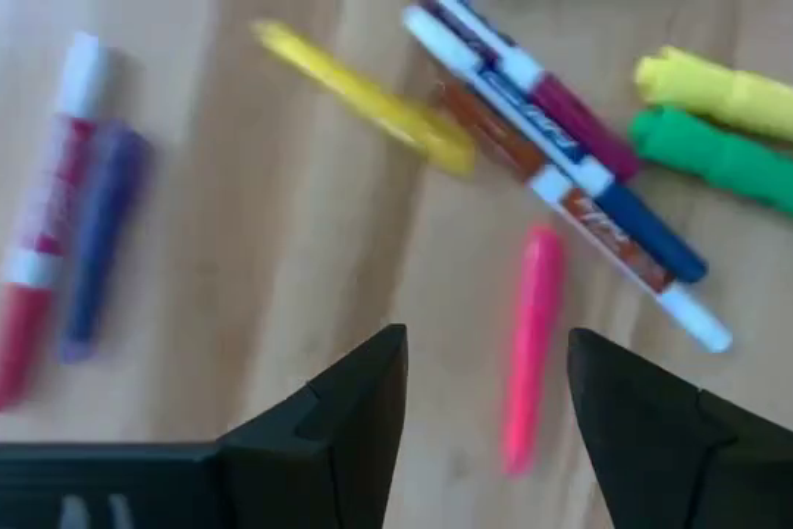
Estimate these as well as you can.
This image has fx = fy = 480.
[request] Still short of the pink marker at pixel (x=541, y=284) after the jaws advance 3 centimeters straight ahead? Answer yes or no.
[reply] Yes
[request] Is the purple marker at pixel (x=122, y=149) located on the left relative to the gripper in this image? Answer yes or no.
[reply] Yes
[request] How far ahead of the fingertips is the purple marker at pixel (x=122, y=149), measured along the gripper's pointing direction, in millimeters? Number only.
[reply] 71
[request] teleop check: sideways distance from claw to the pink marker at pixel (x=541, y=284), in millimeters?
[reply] right 20
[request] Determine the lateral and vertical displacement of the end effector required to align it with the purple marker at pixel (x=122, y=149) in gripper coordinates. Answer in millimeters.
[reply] left 125, then up 39
